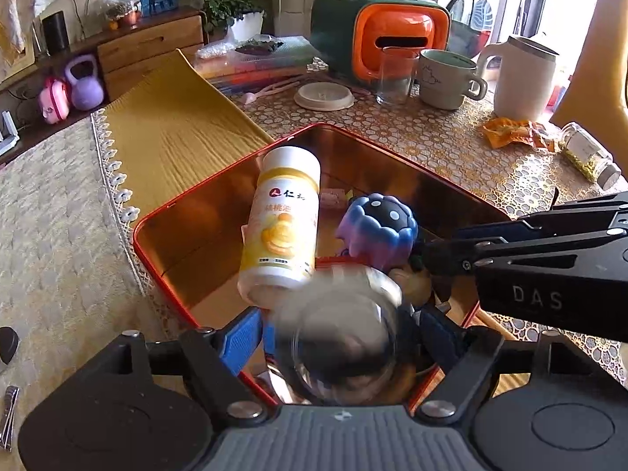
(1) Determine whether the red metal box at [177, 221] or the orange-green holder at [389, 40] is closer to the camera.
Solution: red metal box
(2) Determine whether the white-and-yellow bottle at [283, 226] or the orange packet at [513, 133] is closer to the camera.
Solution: white-and-yellow bottle
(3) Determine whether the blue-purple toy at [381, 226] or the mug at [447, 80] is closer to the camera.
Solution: blue-purple toy
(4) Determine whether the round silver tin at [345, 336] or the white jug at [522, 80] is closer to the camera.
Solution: round silver tin
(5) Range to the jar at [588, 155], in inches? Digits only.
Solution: 13.7
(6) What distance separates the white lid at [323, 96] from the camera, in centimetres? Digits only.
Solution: 43.6
